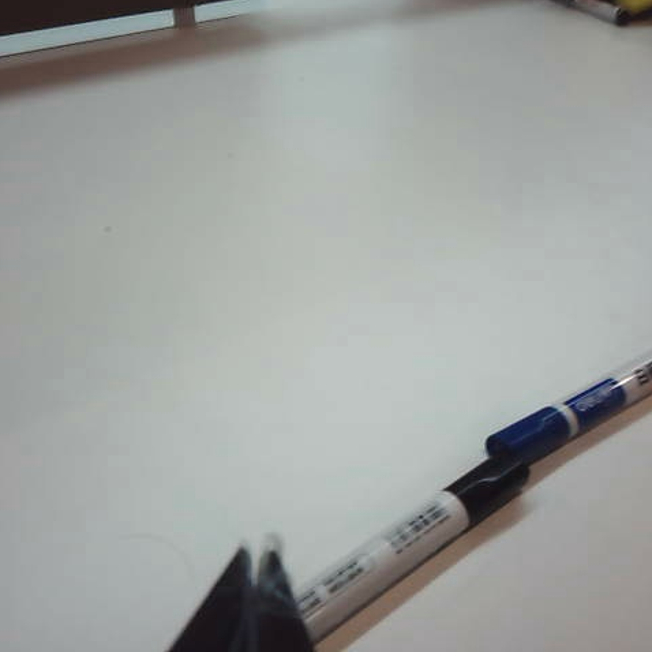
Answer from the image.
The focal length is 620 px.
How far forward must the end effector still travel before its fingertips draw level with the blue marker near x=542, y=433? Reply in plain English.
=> Moving straight along its axis, the tool tip reaches the level of the blue marker near x=542, y=433 after 4.9 in.
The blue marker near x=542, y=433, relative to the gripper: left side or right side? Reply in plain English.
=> The side of the gripper that the blue marker near x=542, y=433 is on is the right.
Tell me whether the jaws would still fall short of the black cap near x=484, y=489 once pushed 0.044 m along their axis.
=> Yep
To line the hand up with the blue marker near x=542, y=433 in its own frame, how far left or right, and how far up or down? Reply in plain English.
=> The alignment correction needed for the blue marker near x=542, y=433 in the gripper's own frame is 3.7 in to the right and 2.8 in down.
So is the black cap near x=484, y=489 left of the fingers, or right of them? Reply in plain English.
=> The black cap near x=484, y=489 lies to the gripper's right.
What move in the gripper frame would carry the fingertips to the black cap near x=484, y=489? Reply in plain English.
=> In the tool frame, the offset from the fingertips to the black cap near x=484, y=489 is 2.7 in to the right, 3.1 in down and 3.9 in forward.
